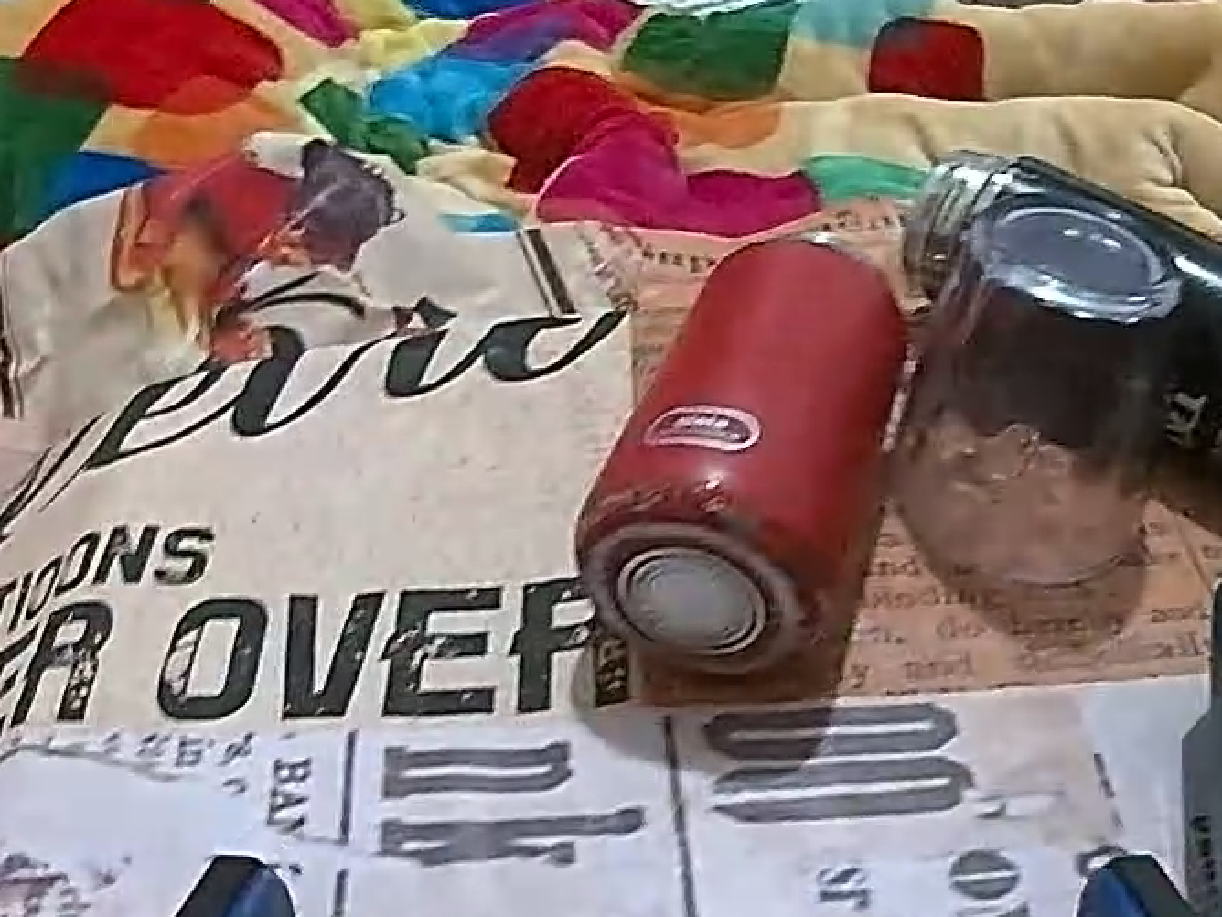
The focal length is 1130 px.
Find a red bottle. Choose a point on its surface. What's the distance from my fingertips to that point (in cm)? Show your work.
Where the fingertips would meet: pixel (681, 865), depth ≈ 13.1 cm
Red bottle: pixel (730, 511), depth ≈ 22.2 cm
Forward = object depth − fingertip depth = 22.2 − 13.1 = 9.1 cm
Right of the fingertips ≈ 1.0 cm
Down from the fingertips ≈ -4.7 cm
Total distance = √(forward² + right² + down²) = √(9.1² + 1.0² + (-4.7)²) = 10.3 cm
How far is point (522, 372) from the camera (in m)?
0.346
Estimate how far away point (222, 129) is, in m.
0.568
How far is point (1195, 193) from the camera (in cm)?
62.0
